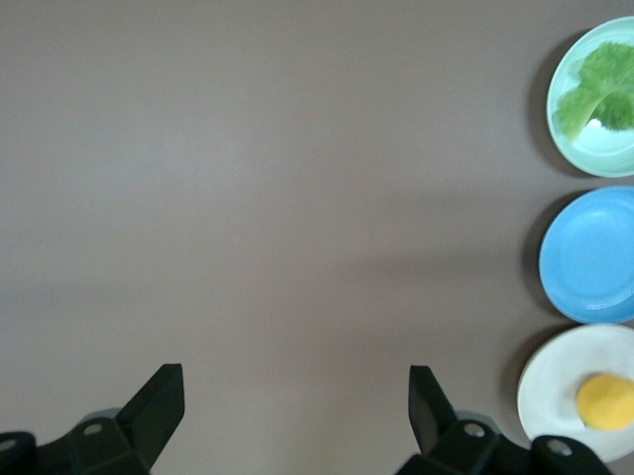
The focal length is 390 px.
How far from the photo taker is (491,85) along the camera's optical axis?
52.0 cm

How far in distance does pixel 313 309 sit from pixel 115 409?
0.351m

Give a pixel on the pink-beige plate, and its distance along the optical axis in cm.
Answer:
(550, 380), 58.2 cm

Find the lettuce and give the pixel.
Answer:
(596,89)

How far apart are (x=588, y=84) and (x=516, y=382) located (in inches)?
17.37

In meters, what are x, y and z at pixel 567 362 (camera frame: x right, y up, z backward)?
(0.376, -0.184, -0.579)

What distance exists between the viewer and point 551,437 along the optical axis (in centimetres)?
9.9

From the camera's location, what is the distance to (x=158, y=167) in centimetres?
53.5

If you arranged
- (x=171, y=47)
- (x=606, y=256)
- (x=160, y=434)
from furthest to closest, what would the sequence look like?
1. (x=606, y=256)
2. (x=171, y=47)
3. (x=160, y=434)

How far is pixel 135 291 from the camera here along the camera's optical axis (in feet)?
1.853

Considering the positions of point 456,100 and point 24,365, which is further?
point 24,365

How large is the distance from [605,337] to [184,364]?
63.5cm

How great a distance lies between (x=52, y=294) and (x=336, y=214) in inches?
17.17

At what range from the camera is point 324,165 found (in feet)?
1.755

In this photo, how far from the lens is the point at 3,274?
55.9 cm

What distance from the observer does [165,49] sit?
0.509 metres

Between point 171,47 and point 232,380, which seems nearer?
point 171,47

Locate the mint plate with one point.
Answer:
[594,159]

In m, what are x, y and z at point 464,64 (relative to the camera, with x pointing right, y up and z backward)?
(0.195, 0.239, -0.515)

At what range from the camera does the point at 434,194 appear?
544 millimetres

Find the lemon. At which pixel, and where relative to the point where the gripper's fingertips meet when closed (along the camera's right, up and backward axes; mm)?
(606, 401), offset (419, -165, -379)
